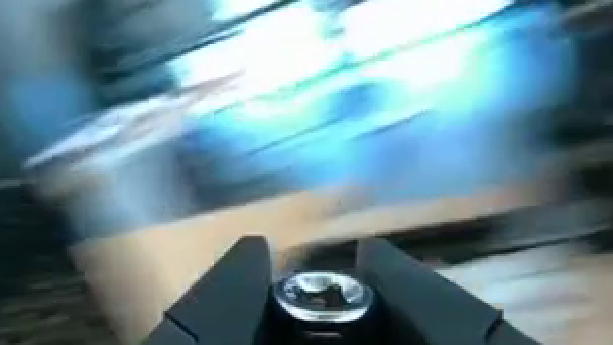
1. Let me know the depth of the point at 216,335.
2.8 in
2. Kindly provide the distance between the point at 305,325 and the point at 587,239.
23.5 in
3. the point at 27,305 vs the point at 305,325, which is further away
the point at 27,305
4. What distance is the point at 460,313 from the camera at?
3.1 in
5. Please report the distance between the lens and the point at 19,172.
16.1 in
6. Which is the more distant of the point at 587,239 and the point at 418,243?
the point at 418,243
